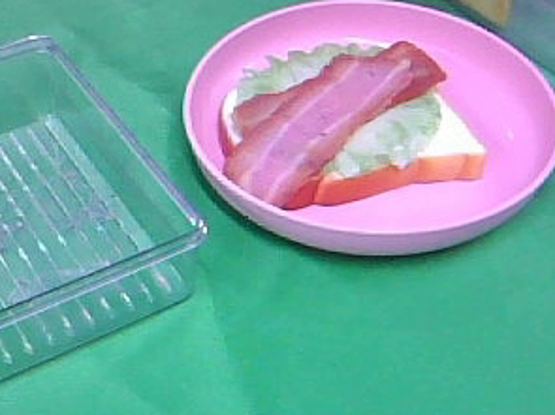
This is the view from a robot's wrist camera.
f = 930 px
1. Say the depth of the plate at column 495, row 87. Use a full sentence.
The range from the camera to the plate at column 495, row 87 is 557 mm.
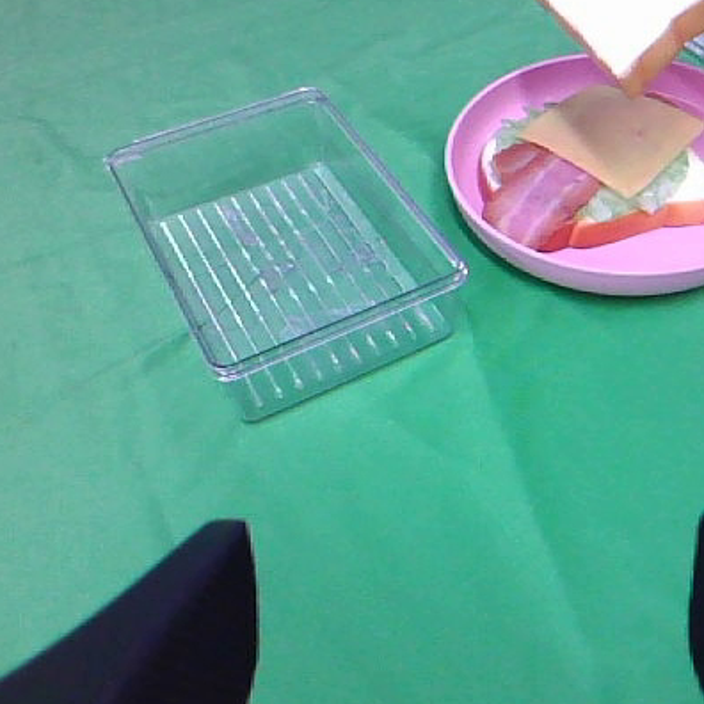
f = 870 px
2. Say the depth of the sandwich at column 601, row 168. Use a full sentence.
The range from the camera to the sandwich at column 601, row 168 is 509 mm.
